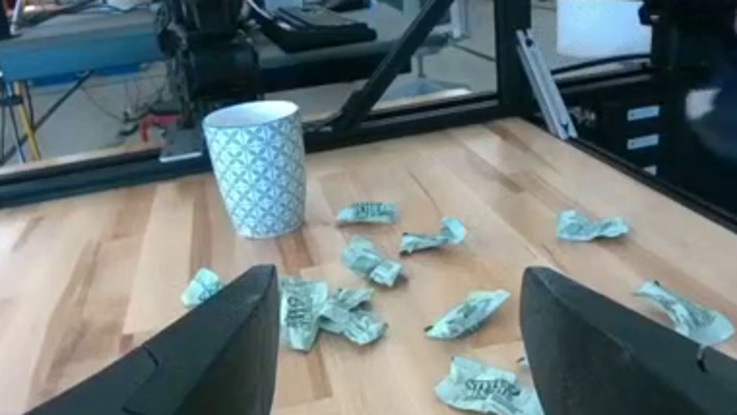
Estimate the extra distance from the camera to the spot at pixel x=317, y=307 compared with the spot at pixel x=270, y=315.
approx. 31.3 cm
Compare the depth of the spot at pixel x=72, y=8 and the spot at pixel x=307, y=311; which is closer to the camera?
the spot at pixel x=307, y=311
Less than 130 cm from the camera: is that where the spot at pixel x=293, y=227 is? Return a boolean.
true
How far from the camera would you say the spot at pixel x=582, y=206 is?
approx. 50.8 cm
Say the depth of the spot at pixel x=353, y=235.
approx. 50.9 cm
